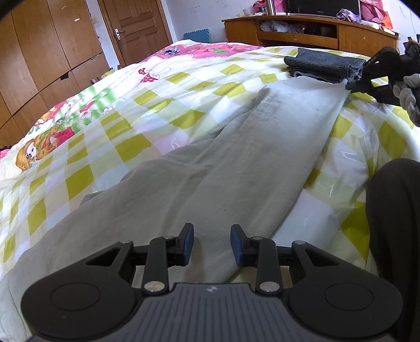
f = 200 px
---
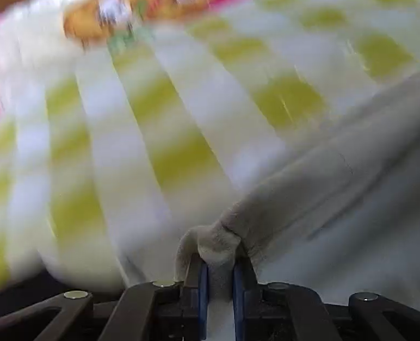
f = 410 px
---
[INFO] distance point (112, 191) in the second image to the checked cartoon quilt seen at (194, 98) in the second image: 0.131 m
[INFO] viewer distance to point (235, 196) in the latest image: 0.319 m
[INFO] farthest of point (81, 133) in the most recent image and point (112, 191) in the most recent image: point (81, 133) in the most recent image
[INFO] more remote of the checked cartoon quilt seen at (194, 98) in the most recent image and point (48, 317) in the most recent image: the checked cartoon quilt seen at (194, 98) in the most recent image
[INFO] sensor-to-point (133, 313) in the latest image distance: 0.084 m
